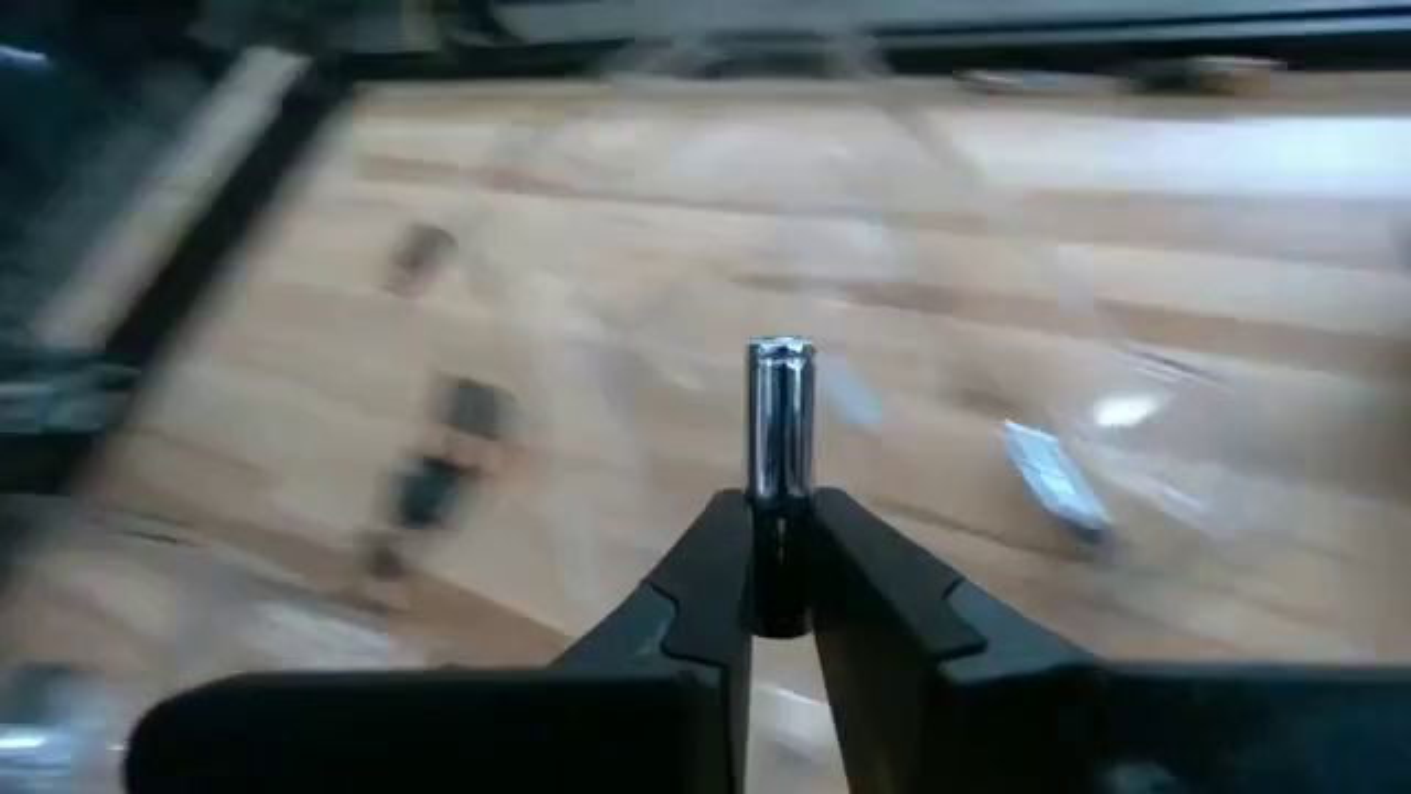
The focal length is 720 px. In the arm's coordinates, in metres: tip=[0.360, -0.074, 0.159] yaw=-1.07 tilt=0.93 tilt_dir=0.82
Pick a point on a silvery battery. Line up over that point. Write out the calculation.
Silvery battery: pixel (777, 420)
Spot straight below the gripper: (783, 519)
Error right in the image ≈ 0.004 m
Error up in the image ≈ 0.008 m
Image right, in the arm's axes = (cos(yaw), sin(yaw)) = (cos(-1.07), sin(-1.07)) = (0.480, -0.877)
Image up, in the arm's axes = (-sin(yaw), cos(yaw)) = (0.877, 0.480)
Move = error right × image right + error up × image up = 0.004 × (0.480, -0.877) + 0.008 × (0.877, 0.480) = (0.009, 0.000) m
New position = tip + move = (0.360, -0.074) + (0.009, 0.000) = (0.369, -0.074) m
Distance to move = √(0.009² + 0.000²) = 0.009 m
Already lined up (within 0.02 m)? 0.009 < 0.02, so yes
